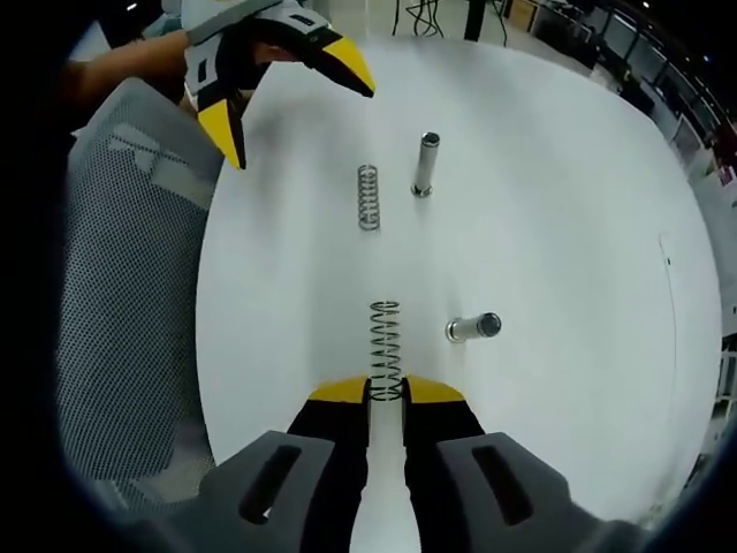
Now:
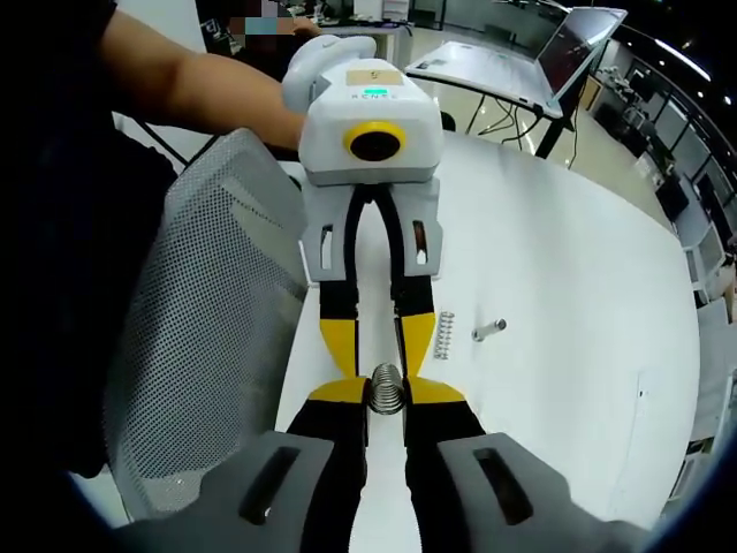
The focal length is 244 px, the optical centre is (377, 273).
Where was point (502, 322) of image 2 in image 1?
[433, 134]
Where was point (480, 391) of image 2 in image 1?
[450, 260]
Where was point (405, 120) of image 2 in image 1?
moved
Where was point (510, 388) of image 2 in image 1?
[496, 251]
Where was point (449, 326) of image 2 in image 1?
[377, 186]
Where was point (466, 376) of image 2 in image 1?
[421, 242]
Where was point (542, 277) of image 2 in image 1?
[493, 124]
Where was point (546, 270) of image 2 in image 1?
[495, 118]
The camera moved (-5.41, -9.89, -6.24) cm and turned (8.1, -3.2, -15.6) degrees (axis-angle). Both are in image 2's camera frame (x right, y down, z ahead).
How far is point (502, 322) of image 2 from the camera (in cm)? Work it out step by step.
Match in image 1: (433, 134)
Lens distortion: too large to triangulate
Depth by eye ~ 20.2 cm
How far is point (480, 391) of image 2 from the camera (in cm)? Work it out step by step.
Match in image 1: (450, 260)
Lens distortion: too large to triangulate
Depth by eye ~ 22.8 cm
